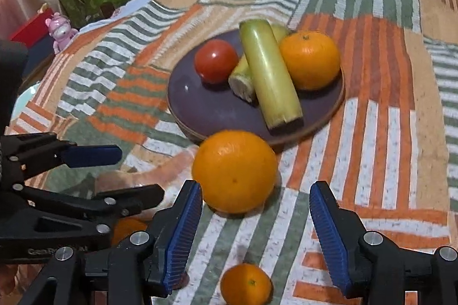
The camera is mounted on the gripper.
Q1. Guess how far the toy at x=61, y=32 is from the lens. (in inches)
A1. About 30.3 inches.

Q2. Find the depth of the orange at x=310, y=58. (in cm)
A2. About 24.1 centimeters.

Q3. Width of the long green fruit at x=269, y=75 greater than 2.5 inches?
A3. No.

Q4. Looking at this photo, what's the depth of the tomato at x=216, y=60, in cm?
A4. About 27.1 centimeters.

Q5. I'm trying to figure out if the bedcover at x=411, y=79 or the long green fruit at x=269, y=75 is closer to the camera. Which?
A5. The long green fruit.

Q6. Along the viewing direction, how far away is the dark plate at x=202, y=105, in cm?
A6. About 27.7 centimeters.

